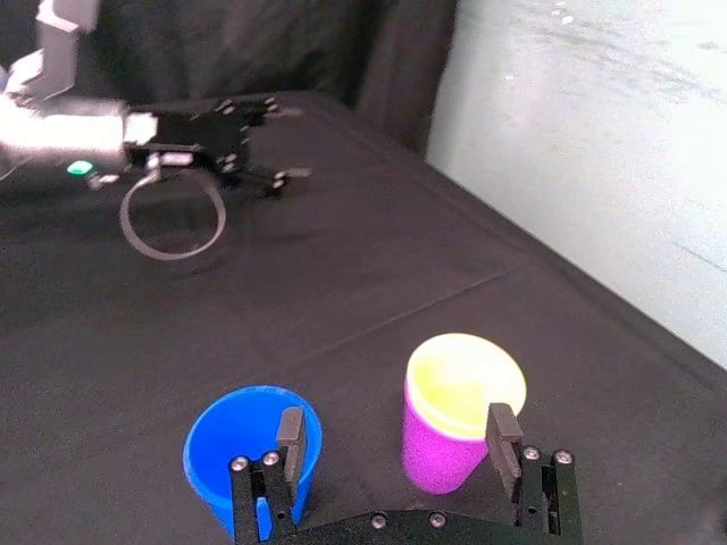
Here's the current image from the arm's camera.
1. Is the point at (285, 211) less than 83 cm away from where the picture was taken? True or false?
True.
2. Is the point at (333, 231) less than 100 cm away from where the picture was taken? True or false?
True.
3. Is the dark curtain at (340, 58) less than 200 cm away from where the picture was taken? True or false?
True.
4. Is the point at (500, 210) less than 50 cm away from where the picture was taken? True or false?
False.
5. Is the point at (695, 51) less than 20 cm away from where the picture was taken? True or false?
False.
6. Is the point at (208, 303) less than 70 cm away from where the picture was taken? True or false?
True.
